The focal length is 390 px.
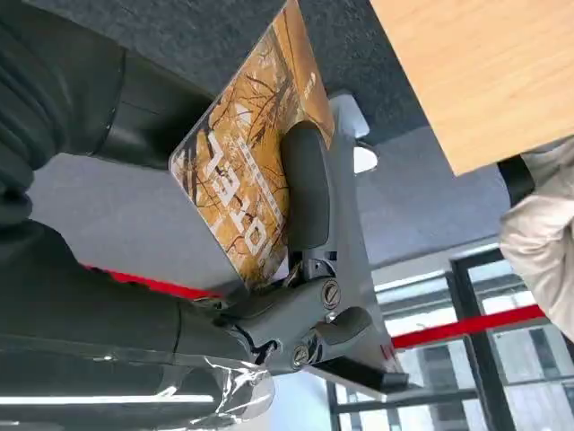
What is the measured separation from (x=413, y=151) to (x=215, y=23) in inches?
42.76

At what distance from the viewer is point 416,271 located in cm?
329.8

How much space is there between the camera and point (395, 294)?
361.3 centimetres

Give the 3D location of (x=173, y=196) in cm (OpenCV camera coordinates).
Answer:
(-52.7, -9.0, 183.1)

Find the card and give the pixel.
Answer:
(248, 171)

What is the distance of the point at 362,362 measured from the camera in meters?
1.009

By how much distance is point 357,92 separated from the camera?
1.408 meters

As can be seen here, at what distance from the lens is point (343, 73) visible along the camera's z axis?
4.297ft

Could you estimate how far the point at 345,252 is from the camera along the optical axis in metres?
1.181

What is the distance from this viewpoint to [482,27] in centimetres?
32.9

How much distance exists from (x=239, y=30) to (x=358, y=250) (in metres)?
0.749

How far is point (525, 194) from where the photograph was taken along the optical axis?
0.784m

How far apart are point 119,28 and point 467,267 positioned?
305.6 centimetres

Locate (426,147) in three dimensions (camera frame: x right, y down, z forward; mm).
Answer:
(647, -314, 1775)

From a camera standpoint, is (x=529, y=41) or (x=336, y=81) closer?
(x=529, y=41)

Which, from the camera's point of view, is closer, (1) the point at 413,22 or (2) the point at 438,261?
(1) the point at 413,22

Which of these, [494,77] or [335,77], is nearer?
[494,77]

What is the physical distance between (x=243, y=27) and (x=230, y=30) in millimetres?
37
